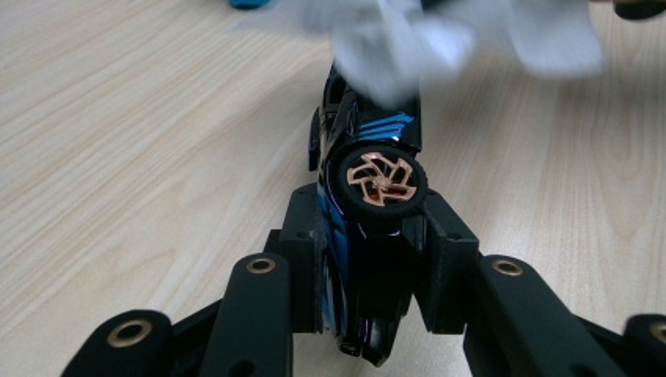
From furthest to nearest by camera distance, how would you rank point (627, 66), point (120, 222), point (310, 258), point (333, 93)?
point (627, 66), point (120, 222), point (333, 93), point (310, 258)

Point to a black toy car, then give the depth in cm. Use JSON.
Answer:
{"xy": [369, 228], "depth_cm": 7.9}

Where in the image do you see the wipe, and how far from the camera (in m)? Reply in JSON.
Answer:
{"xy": [439, 40], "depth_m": 0.092}

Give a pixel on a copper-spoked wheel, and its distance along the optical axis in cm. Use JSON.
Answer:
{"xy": [382, 183], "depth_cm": 7.9}

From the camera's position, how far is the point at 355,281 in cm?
8.0

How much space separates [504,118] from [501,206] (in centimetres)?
6.3

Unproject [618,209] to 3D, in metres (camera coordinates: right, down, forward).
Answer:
(0.132, 0.010, 0.156)

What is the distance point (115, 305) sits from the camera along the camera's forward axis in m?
0.127

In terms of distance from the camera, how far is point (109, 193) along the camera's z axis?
0.158 m

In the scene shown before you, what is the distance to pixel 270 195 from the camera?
0.159 meters

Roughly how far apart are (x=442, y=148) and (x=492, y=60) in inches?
3.75

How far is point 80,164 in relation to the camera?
0.553 feet

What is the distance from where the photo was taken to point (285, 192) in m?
0.160

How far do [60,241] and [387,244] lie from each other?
14.3 centimetres

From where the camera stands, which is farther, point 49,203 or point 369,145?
point 49,203

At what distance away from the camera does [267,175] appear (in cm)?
16.6

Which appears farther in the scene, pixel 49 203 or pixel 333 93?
pixel 49 203

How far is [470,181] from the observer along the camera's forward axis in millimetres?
165

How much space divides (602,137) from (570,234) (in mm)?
74

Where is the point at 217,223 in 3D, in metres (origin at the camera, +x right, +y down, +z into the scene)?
(-0.051, 0.015, 0.149)
